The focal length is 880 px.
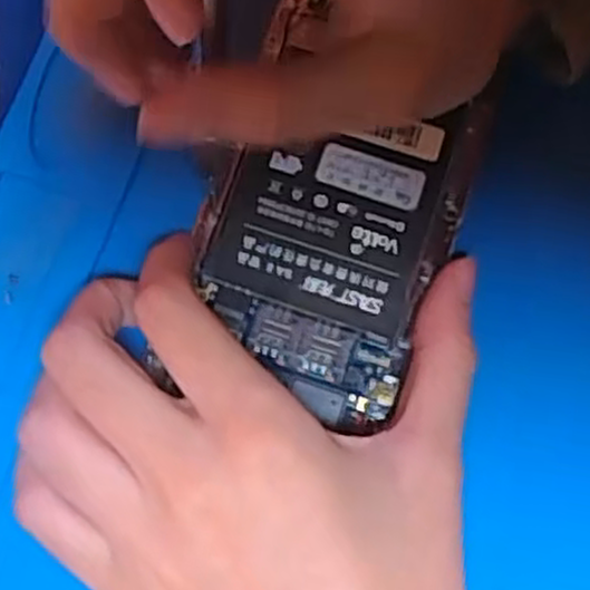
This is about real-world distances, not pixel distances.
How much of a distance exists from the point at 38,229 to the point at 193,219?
0.150 ft

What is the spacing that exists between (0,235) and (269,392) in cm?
10.3

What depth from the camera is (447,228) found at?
24.7 cm

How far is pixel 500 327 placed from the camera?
24.5cm

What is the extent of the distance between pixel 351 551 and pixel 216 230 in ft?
0.317

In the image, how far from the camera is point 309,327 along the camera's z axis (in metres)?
0.240

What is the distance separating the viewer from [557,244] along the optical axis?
25.5 centimetres

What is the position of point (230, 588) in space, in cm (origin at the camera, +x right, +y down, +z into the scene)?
(-1.4, 6.4, 19.5)

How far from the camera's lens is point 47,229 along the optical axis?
0.253 meters

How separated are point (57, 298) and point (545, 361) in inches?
5.44

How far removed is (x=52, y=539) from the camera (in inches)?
8.16

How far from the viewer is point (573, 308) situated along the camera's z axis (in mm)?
251

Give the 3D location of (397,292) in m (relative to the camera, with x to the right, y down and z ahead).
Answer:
(0.028, -0.001, 0.244)

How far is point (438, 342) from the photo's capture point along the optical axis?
229mm

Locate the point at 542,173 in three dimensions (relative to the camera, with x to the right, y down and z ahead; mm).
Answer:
(72, -36, 259)

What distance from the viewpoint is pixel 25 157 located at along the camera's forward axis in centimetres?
25.3
